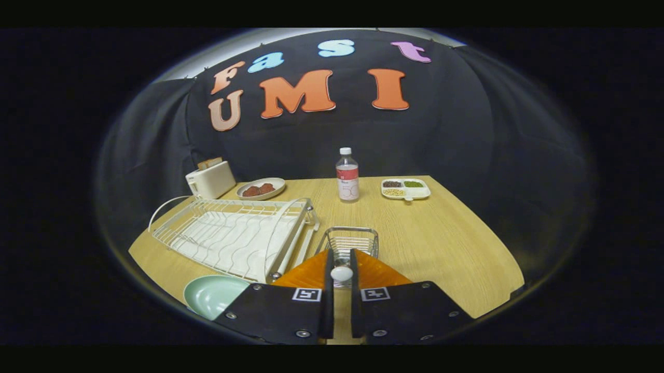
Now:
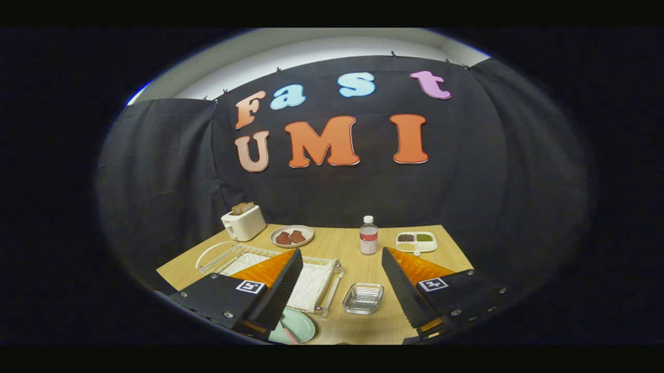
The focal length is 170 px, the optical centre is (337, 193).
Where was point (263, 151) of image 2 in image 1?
[235, 108]
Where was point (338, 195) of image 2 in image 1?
[313, 145]
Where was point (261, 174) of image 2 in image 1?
[232, 131]
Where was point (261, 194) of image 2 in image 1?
[232, 152]
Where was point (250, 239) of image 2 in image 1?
[216, 198]
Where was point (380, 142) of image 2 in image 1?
[358, 88]
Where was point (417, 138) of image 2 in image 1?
[397, 88]
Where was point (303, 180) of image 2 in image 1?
[275, 130]
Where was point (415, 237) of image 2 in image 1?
[402, 184]
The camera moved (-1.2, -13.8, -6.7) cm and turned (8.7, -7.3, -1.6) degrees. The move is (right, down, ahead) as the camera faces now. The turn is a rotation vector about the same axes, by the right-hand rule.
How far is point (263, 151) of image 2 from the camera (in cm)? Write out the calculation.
In image 1: (235, 108)
Lens distortion: too large to triangulate
Depth by eye ≈ 80.9 cm
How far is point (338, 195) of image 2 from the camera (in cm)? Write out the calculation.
In image 1: (313, 145)
Lens distortion: too large to triangulate
Depth by eye ≈ 78.1 cm
